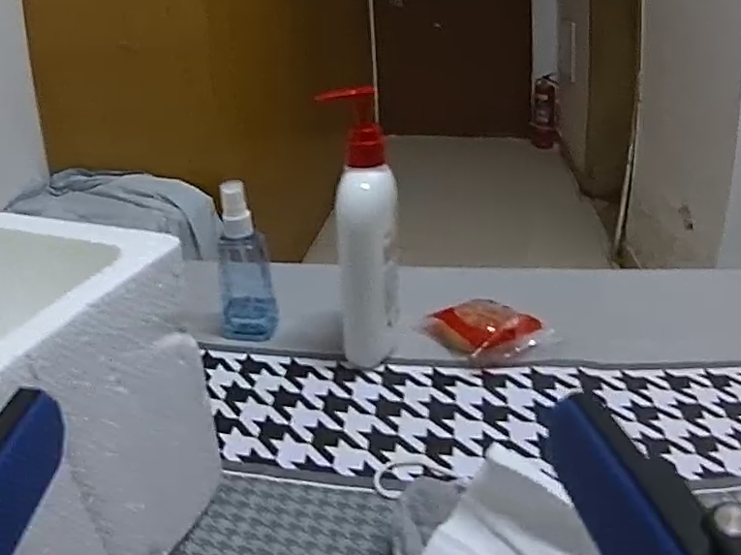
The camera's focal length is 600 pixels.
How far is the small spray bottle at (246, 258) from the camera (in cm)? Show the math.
Actual size ≈ 13.0 cm
Edges: (243, 183), (251, 340)
Apparent size = √((251 − 243)² + (340 − 183)²) = 157 px
Depth = focal length × actual size ÷ apparent size = 600 × 13.0 ÷ 157 = 49.7 cm
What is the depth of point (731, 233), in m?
1.14
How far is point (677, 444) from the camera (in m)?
0.31
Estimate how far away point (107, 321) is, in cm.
22.8
